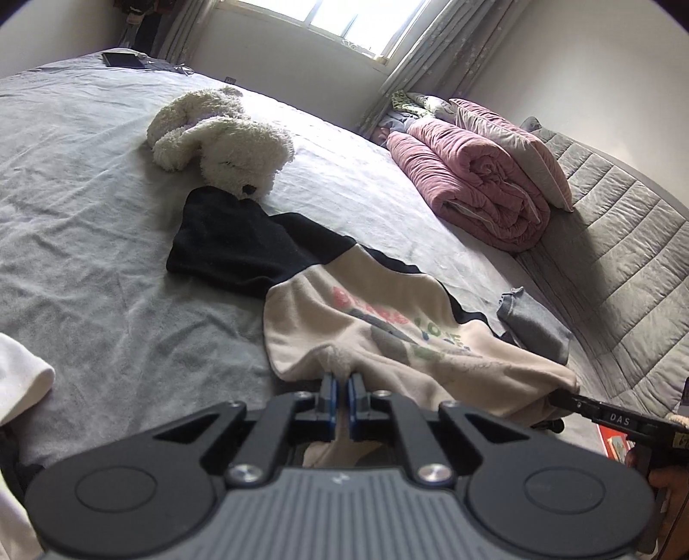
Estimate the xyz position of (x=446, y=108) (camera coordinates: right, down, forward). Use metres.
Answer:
(0.620, -1.129, 1.545)

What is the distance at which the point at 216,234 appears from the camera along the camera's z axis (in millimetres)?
304

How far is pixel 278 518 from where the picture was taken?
1.85 inches

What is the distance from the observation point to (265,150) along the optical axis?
39.6cm

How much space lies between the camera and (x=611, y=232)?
32.18 inches

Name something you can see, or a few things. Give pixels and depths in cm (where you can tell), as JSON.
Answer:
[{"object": "cream sweatshirt", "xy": [378, 328]}, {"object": "white plush dog", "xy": [224, 138], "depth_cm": 36.8}, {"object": "padded headboard", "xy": [611, 249], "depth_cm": 80.0}]

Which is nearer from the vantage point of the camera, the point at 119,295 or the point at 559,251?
the point at 119,295

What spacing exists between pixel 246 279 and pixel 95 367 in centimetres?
16.6

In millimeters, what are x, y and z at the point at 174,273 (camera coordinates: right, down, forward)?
(-154, -28, 271)

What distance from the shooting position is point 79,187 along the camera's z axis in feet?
0.892

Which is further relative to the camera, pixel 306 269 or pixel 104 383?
pixel 306 269

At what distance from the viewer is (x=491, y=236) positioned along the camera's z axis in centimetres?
103.4

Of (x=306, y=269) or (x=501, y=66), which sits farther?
(x=501, y=66)

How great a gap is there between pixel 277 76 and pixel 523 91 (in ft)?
5.631

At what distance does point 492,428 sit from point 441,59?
2618 mm

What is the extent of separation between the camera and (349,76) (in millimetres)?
1969

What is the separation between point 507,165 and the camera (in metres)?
0.903

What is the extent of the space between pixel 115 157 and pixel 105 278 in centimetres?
26.1
